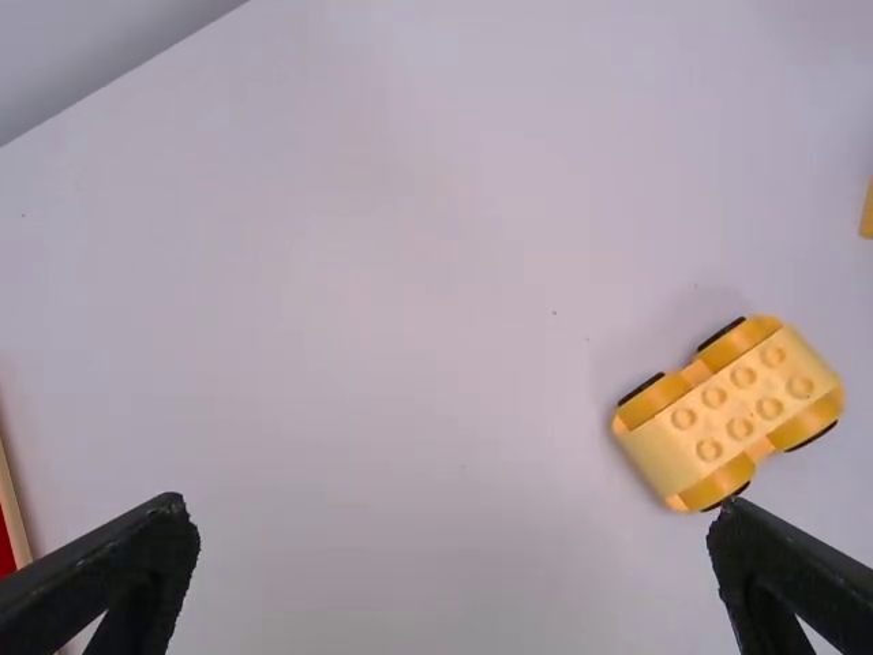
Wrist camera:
Input: how much further does the gripper need to advance to be level with the yellow toy car
Output: About 12.0 cm
Input: The yellow toy car is on the left or the right of the end effector?
Output: Right
